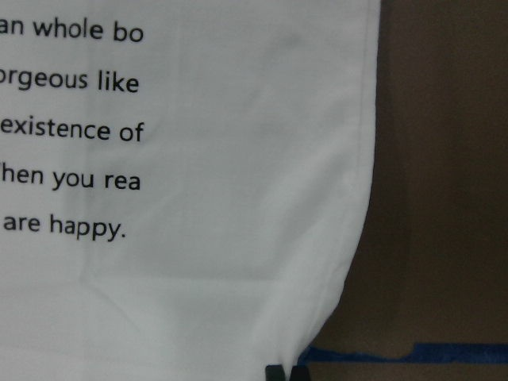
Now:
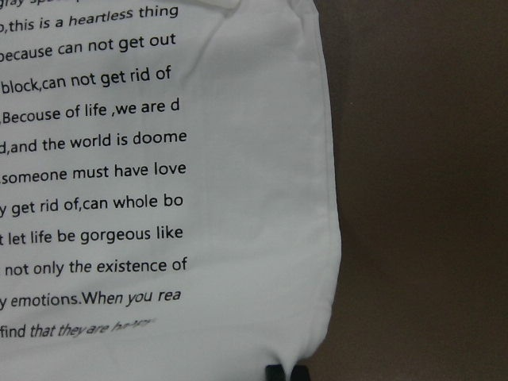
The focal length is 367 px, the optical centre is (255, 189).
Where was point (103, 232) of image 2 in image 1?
[14, 71]
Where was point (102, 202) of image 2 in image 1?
[16, 22]
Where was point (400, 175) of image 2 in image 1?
[468, 37]
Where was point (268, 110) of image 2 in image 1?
out of view
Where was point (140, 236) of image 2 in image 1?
[72, 83]
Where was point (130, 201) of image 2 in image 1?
[61, 25]
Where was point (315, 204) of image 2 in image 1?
[343, 63]
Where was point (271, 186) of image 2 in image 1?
[281, 29]
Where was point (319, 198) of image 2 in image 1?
[350, 56]
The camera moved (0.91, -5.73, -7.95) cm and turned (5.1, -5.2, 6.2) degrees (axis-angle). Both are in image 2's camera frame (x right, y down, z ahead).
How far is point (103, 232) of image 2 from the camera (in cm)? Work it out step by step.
In image 1: (14, 71)
Lens distortion: small
Without the rotation = (14, 71) rotated by (-5.1, 5.2, -6.2) degrees = (55, 134)
Disparity in y = 134 - 232 = -98 px
Pixels from centre = 134 - 189 = -55 px
Depth = (focal length * move down - pixels from centre * move ahead) / disparity = (367 * (-5.73) - (-55) * (-7.95)) / (-98) = (-2102.91 - 437.25) / (-98) = -2540.16 / (-98) = 25.9 cm
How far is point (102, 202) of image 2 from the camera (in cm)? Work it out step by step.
In image 1: (16, 22)
Lens distortion: small
Without the rotation = (16, 22) rotated by (-5.1, 5.2, -6.2) degrees = (54, 90)
Disparity in y = 90 - 202 = -112 px
Pixels from centre = 90 - 189 = -99 px
Depth = (focal length * move down - pixels from centre * move ahead) / disparity = (367 * (-5.73) - (-99) * (-7.95)) / (-112) = (-2102.91 - 787.05) / (-112) = -2889.96 / (-112) = 25.8 cm
